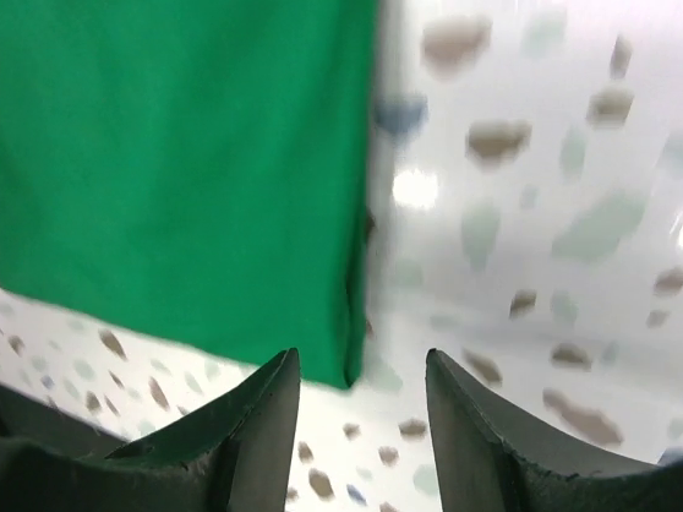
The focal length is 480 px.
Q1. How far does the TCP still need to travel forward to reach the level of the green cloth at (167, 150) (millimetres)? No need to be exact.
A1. ~79 millimeters

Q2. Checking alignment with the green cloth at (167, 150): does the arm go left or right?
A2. Left

